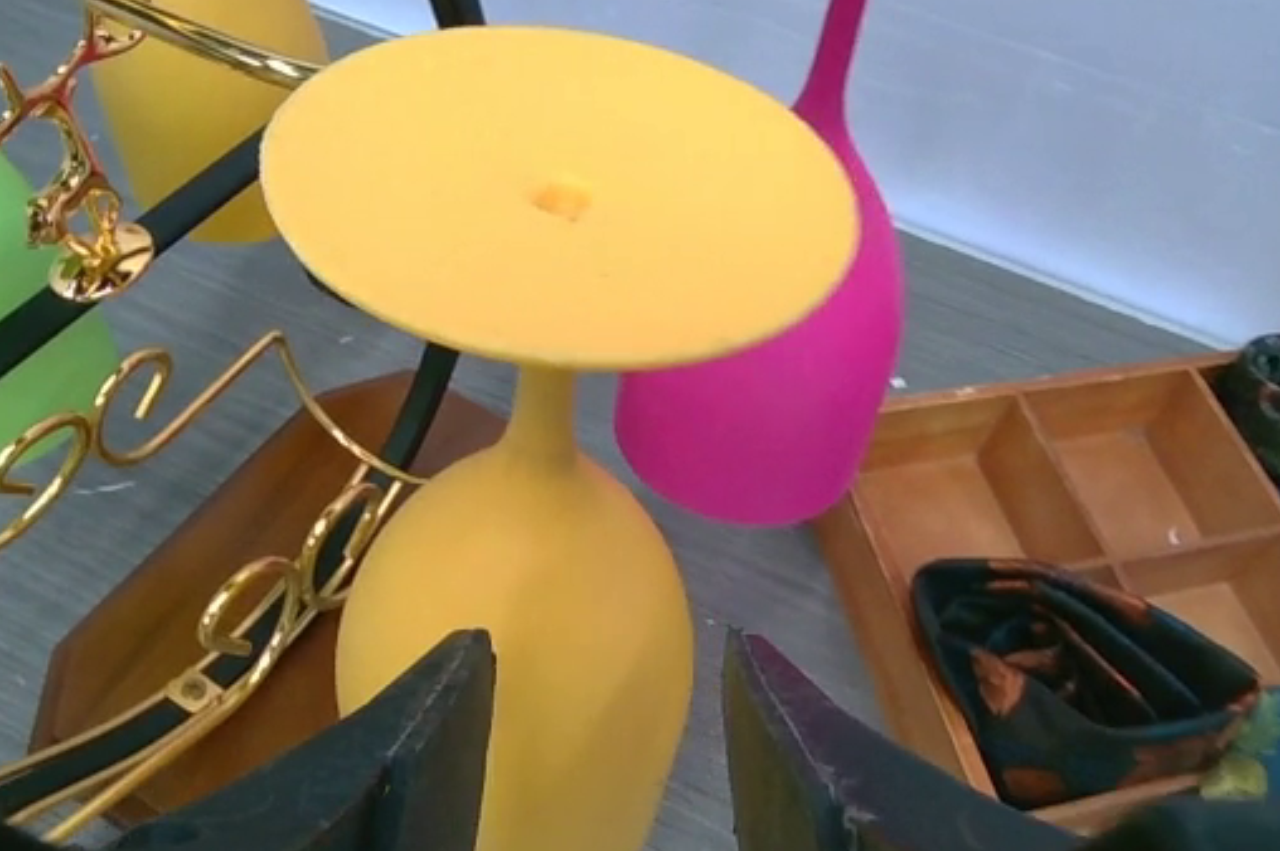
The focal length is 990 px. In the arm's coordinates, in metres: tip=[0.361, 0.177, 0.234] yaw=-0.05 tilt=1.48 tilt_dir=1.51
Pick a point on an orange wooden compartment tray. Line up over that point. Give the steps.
Orange wooden compartment tray: pixel (1117, 474)
Spot straight below the gripper: (586, 768)
Gap right in the picture: about 0.249 m
Gap up in the picture: about 0.208 m
Picture right, in the arm's axes = (cos(yaw), sin(yaw)) = (cos(-0.05), sin(-0.05)) = (0.999, -0.050)
Picture up, in the arm's axes = (-sin(yaw), cos(yaw)) = (0.050, 0.999)
Move = gap right * picture right + gap up * picture up = 0.249 * (0.999, -0.050) + 0.208 * (0.050, 0.999) = (0.259, 0.195) m
Target = tip + move = (0.361, 0.177) + (0.259, 0.195) = (0.620, 0.372) m
Distance to move = sqrt(0.259^2 + 0.195^2) = 0.324 m
Lined up before the move (within 0.02 m)? 0.324 >= 0.02, so no
